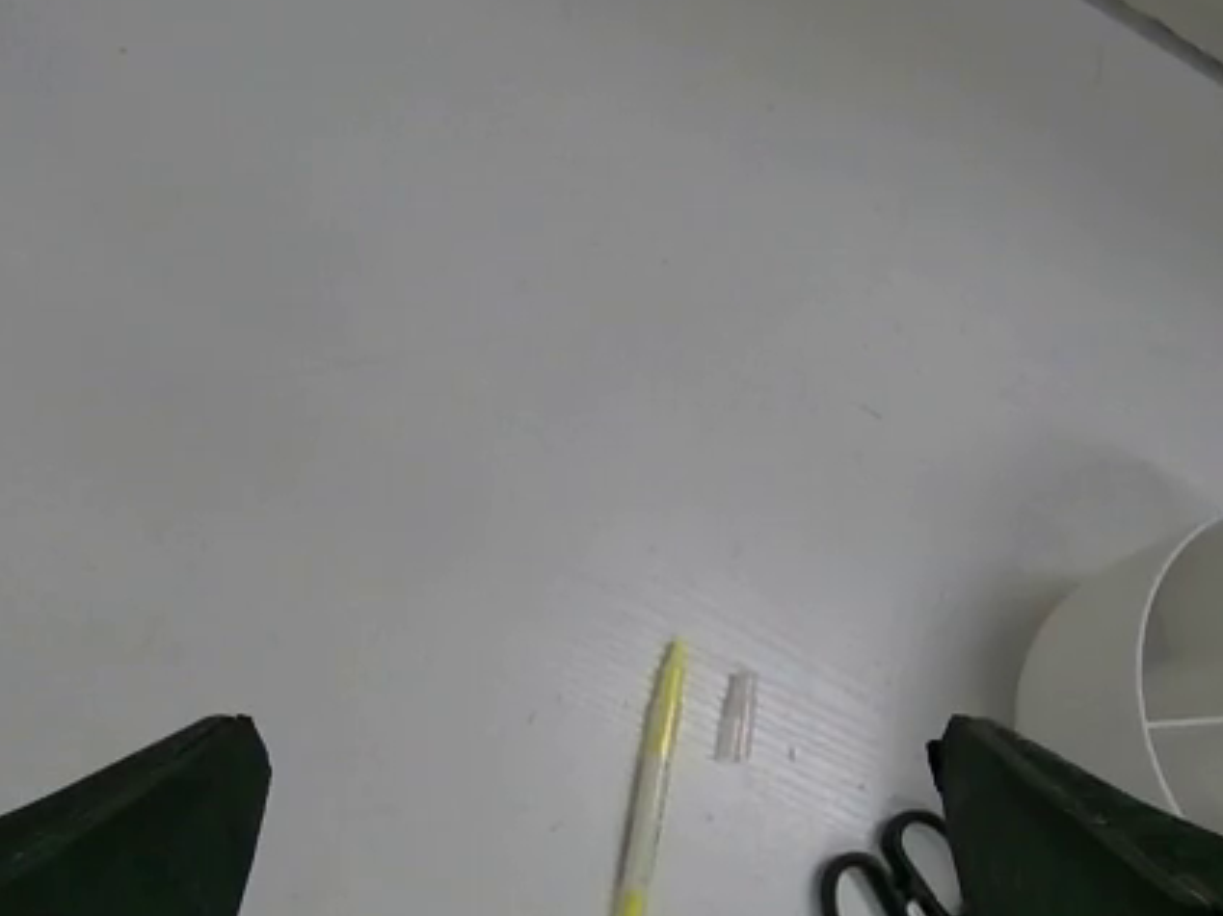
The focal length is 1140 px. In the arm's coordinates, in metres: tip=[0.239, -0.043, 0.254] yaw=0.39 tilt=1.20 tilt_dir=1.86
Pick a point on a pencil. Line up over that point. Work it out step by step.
Pencil: pixel (666, 709)
Going straight down, the gripper lands at: (435, 876)
Offset right in the image ≈ 0.079 m
Offset up in the image ≈ 0.061 m
Image right, in the arm's axes = (cos(yaw), sin(yaw)) = (cos(0.39), sin(0.39)) = (0.925, 0.380)
Image up, in the arm's axes = (-sin(yaw), cos(yaw)) = (-0.380, 0.925)
Move = offset right × image right + offset up × image up = 0.079 × (0.925, 0.380) + 0.061 × (-0.380, 0.925) = (0.050, 0.086) m
New position = tip + move = (0.239, -0.043) + (0.050, 0.086) = (0.289, 0.043) m
Distance to move = √(0.050² + 0.086²) = 0.099 m
Already lined up (within 0.02 m)? 0.099 ≥ 0.02, so no
